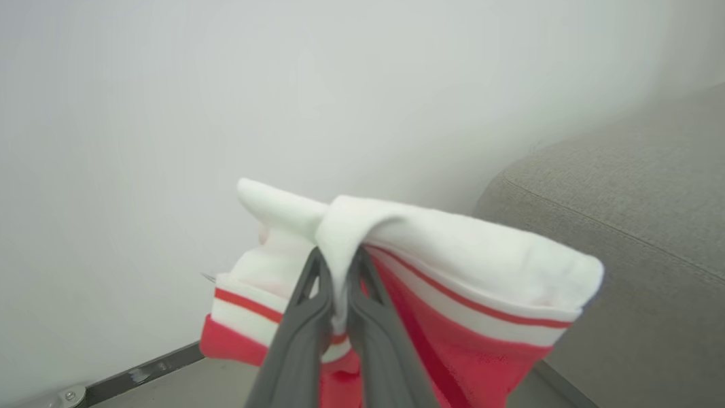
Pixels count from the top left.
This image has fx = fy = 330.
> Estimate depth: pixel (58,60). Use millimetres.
around 405 millimetres
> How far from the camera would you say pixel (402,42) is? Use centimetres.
around 61.5 centimetres
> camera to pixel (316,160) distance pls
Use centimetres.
around 62.9 centimetres
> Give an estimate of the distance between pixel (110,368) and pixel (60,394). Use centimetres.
around 8.8 centimetres
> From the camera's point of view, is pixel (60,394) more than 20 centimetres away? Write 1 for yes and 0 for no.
1
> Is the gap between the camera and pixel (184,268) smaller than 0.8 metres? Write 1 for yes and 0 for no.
1
